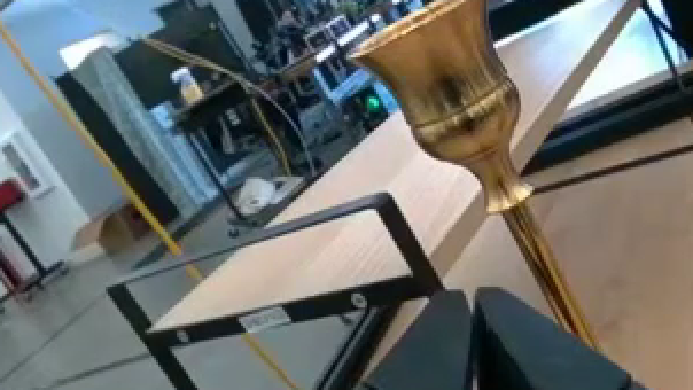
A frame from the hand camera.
1. What's the distance to the point at x=405, y=111 from the camera position? Reply in plain English.
I'd estimate 155mm.
2. For this image, determine the depth of the point at x=203, y=203. Reply in plain English.
It's roughly 4961mm from the lens.
3. Tell me the distance from the viewpoint to the point at x=547, y=47. Reply in plain English.
It's roughly 537mm from the lens.
4. Checking: how far is the point at x=563, y=76 from my camera right now? Reply in plain English.
Approximately 440mm.
5. What's the range from the camera to the point at x=680, y=363? Reply in plain English.
Close to 385mm.
